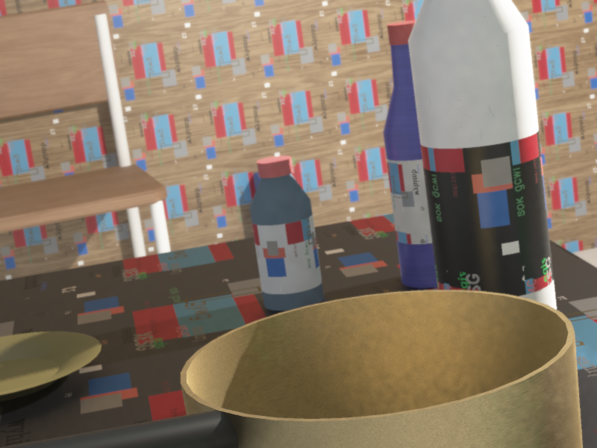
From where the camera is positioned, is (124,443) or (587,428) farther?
(587,428)

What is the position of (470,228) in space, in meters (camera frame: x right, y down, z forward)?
(0.126, 0.004, 1.013)

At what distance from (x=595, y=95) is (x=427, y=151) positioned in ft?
9.07

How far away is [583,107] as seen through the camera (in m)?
3.68

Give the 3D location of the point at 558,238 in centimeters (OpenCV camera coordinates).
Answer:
(69.8, 3.9, 372.3)

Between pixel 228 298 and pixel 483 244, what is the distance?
341 millimetres

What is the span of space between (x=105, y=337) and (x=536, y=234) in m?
0.40

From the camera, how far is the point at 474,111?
99.1 cm

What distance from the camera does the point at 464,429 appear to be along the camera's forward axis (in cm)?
61.5

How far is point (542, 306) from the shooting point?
0.73m

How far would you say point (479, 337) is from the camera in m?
0.78

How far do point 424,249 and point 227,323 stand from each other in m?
0.18

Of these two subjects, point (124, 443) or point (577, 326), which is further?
point (577, 326)

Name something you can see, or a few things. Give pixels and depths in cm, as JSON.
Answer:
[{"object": "bottle", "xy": [285, 238], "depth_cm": 120.2}]

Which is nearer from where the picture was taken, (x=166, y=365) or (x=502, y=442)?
(x=502, y=442)

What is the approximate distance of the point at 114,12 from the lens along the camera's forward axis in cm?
329.3

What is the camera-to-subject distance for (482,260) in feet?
3.33

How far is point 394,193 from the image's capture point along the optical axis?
122.4 cm
